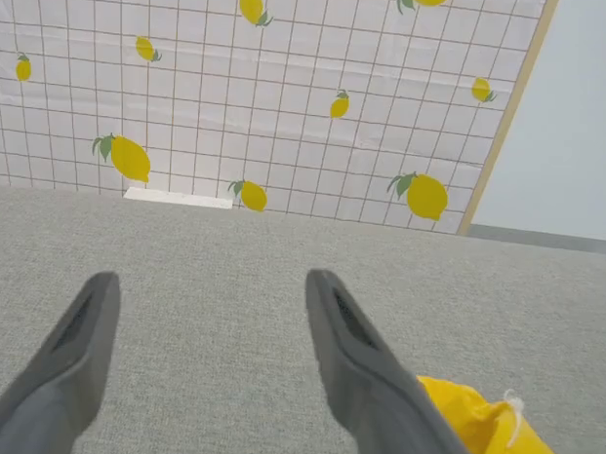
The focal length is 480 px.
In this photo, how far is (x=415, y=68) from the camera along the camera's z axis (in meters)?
0.886

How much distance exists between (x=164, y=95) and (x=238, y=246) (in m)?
0.586

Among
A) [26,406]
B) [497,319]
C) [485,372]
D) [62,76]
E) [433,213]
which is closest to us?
[26,406]

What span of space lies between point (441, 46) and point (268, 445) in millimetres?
804

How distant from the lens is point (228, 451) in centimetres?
21.1

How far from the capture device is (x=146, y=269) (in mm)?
322

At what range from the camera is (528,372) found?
309 millimetres

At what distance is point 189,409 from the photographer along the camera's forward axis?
0.225 meters

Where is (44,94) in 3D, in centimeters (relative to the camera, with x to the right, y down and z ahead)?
(-48.7, -25.7, 83.7)

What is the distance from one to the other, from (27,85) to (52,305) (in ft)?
2.429

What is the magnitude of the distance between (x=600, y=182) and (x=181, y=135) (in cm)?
93.2

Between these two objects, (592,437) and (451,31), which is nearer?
(592,437)

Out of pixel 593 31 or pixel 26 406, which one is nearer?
pixel 26 406

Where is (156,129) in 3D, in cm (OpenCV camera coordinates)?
(-28.0, -19.2, 89.0)

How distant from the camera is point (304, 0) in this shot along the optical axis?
0.818m

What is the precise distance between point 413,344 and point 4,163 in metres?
0.916

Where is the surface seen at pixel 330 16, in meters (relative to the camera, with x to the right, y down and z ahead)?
(0.040, -0.351, 0.834)

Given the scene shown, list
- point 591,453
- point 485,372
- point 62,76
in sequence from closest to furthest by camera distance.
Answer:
1. point 591,453
2. point 485,372
3. point 62,76

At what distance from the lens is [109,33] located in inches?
31.64

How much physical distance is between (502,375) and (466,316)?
0.055 metres

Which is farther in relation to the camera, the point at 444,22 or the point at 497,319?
the point at 444,22

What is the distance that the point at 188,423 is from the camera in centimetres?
21.9

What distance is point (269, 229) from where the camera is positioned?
1.386ft
